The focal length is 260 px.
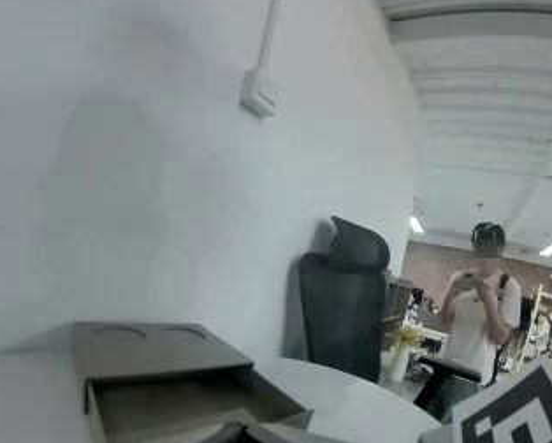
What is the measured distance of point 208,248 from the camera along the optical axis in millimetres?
558

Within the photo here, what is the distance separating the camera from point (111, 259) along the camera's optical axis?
15.28 inches

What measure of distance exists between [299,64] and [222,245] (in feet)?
1.987

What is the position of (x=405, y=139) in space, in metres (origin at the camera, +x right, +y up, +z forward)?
(0.946, 0.633, 1.960)

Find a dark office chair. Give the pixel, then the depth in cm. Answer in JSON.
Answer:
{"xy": [345, 290], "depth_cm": 90.9}

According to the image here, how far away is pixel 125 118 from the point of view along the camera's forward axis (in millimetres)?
408

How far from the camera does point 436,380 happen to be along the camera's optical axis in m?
0.788

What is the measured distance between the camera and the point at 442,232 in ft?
20.499

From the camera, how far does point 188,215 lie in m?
0.516

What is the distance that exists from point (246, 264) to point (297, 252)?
23.6cm

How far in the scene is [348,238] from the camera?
90.0 centimetres

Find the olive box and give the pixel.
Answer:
(155, 380)

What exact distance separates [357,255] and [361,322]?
260mm

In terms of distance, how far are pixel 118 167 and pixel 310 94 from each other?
65.7 cm

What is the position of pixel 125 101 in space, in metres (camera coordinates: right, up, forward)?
(-0.238, 0.213, 0.406)

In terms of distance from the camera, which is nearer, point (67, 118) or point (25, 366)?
point (25, 366)

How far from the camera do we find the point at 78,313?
13.22 inches

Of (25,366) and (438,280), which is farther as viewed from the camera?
(438,280)

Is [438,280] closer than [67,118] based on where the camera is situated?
No
